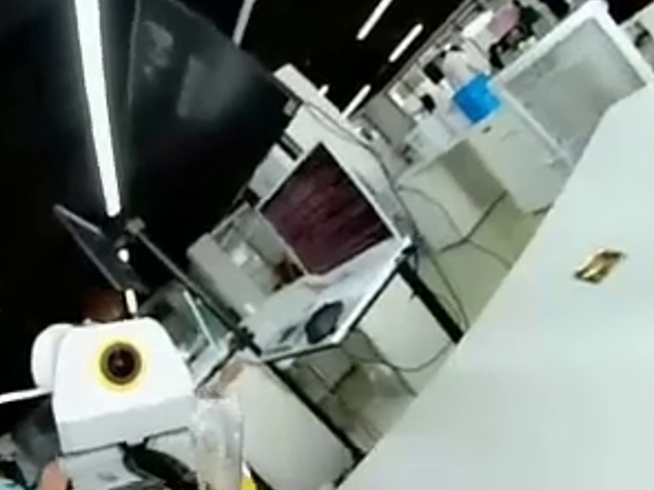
Q: the spot at pixel (98, 63) vs the spot at pixel (559, 156), which is further away
Return JSON.
A: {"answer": "spot at pixel (98, 63)"}
Q: Tell me which of the spot at pixel (537, 344) and the spot at pixel (60, 384) is more distant from the lens. Return JSON.
A: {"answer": "spot at pixel (537, 344)"}
Q: depth of the spot at pixel (477, 371)
In feet, please. Return JSON.
A: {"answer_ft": 1.8}
Q: Can you tell if the spot at pixel (32, 225) is closer to the camera than the spot at pixel (233, 249)? Return JSON.
A: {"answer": true}
Q: Could you tell me how far apart the spot at pixel (98, 63) and the spot at pixel (477, 371) really are in feet? Return JSON.
A: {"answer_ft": 8.7}
Q: Compute the norm of the vector from the spot at pixel (32, 225) to the spot at pixel (60, 384). In feet, please. Return JSON.
A: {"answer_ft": 12.8}
Q: Please give distance of the spot at pixel (537, 344) from the spot at pixel (233, 249). In feet, please. Return JSON.
A: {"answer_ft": 17.4}
